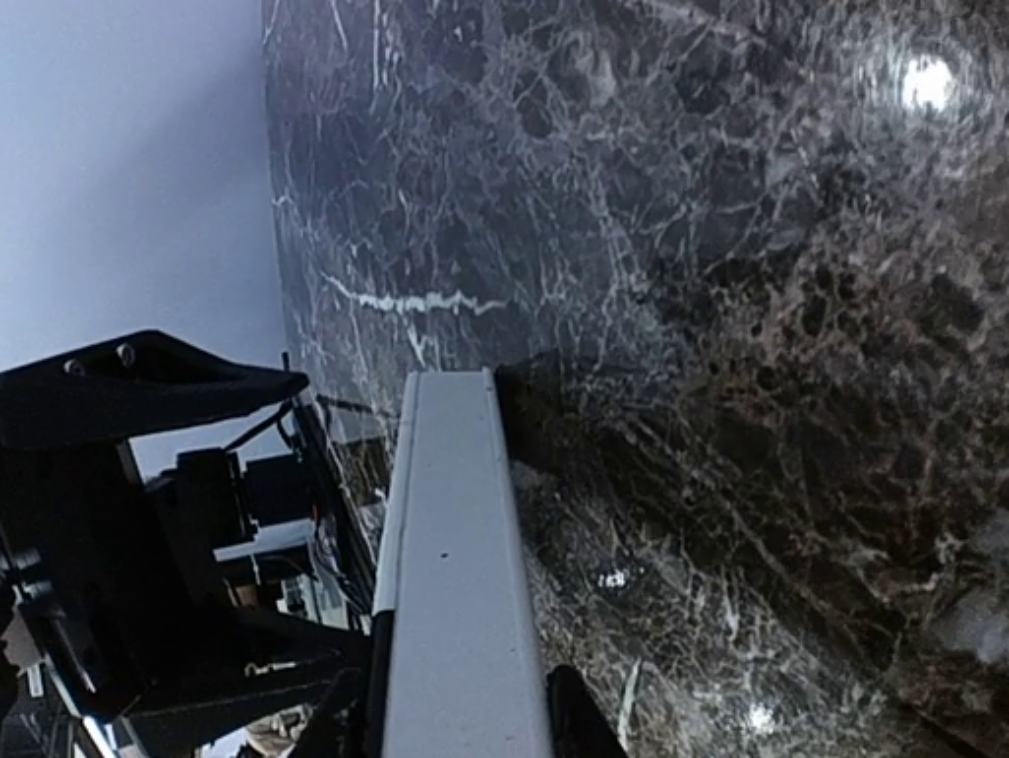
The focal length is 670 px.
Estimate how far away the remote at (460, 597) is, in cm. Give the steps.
True span ≈ 2.4 cm
Edge pixels: (374, 597), (530, 597)
Span in pixels = 530 - 374 = 156 px
Depth = focal length * true span / span in pixels = 670 * 2.4 / 156 = 10.3 cm
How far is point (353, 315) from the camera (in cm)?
36.3
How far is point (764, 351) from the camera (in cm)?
9.4
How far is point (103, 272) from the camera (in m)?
0.655
